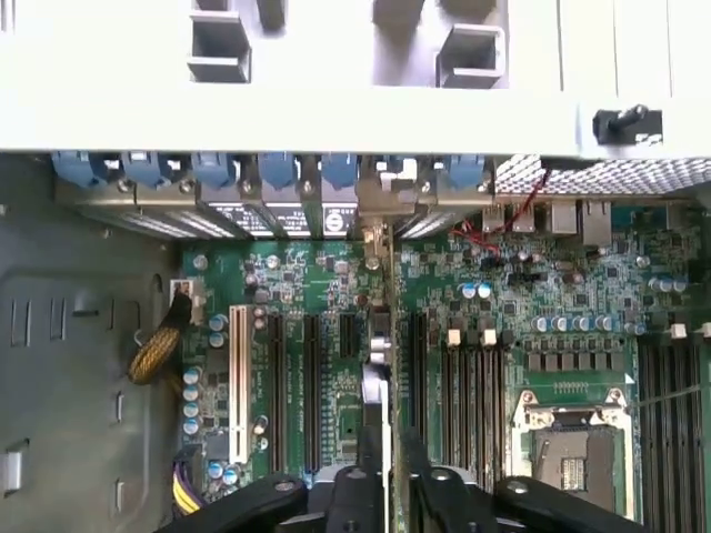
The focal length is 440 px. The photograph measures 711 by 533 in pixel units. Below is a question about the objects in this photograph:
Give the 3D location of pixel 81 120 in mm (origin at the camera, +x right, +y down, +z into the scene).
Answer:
(-66, -36, 104)

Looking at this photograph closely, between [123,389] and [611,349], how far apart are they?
27.2 centimetres

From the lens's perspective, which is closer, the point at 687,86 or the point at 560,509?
the point at 560,509

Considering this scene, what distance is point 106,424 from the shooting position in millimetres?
180

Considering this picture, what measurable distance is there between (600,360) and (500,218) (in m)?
0.106

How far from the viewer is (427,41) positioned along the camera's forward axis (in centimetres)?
28.8

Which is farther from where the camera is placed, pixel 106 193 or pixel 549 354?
pixel 549 354

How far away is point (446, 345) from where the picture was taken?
0.850 ft

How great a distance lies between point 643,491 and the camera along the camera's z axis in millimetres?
264

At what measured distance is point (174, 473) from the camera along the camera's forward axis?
22.1 cm

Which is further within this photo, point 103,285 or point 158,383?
point 158,383

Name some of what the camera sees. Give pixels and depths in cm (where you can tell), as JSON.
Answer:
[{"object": "gpu", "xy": [386, 426]}, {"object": "CPU socket", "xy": [566, 445], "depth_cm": 26.1}]

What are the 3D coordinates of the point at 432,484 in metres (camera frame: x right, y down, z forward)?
(0.017, 0.046, 0.094)

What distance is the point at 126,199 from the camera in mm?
145

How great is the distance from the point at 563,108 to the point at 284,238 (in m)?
0.171

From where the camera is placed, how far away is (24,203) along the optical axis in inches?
5.14

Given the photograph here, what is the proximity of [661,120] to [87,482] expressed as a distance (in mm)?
226

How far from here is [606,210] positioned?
24.0cm
